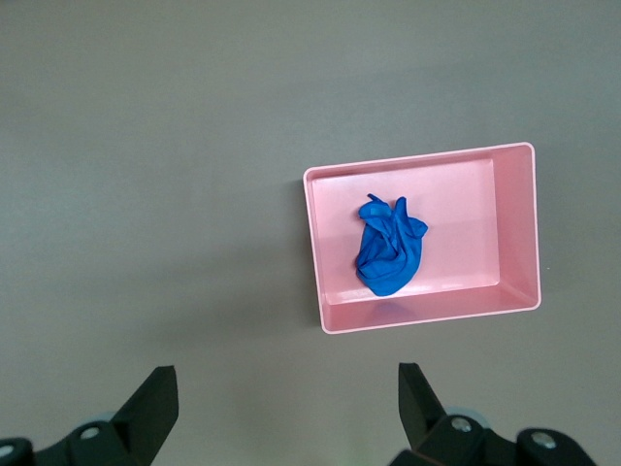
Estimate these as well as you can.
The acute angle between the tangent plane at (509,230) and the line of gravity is 9 deg.
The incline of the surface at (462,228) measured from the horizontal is 1 deg.
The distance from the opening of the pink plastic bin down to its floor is 8.4 centimetres.
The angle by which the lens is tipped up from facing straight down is 8 deg.
